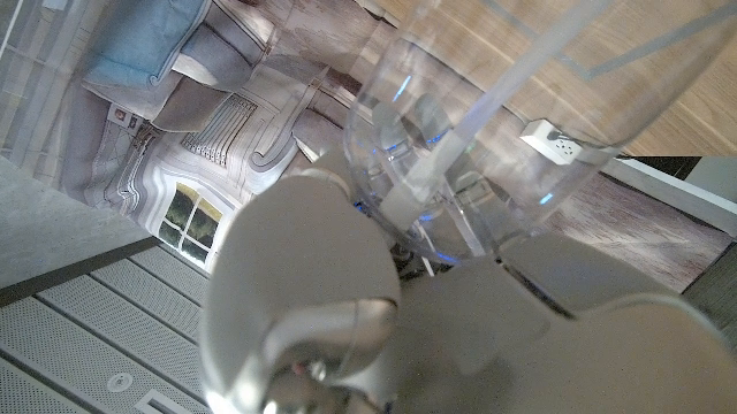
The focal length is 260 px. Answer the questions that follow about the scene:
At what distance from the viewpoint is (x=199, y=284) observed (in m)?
1.584

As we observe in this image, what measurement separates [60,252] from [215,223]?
1091mm

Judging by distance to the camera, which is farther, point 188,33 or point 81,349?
point 81,349

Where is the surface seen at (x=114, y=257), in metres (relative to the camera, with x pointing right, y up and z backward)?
(-1.394, -0.212, -1.429)

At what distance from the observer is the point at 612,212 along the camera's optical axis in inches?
25.66

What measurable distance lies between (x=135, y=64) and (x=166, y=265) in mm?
1267

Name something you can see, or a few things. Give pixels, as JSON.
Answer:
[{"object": "clear bottle", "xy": [484, 104]}]

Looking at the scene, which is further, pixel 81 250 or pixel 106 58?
pixel 81 250

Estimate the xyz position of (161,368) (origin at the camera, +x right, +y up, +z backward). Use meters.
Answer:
(-0.892, -0.619, -1.128)

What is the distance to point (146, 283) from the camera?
140.8 cm

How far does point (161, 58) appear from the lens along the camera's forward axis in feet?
2.189

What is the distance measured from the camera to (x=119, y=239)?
1451 millimetres

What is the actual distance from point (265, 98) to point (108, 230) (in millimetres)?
1325

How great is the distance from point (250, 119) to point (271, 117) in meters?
0.056

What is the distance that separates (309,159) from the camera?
2.142ft

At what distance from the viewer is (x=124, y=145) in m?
0.739

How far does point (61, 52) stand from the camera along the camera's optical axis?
68.3cm

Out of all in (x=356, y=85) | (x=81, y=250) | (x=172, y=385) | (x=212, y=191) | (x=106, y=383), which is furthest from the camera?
(x=81, y=250)
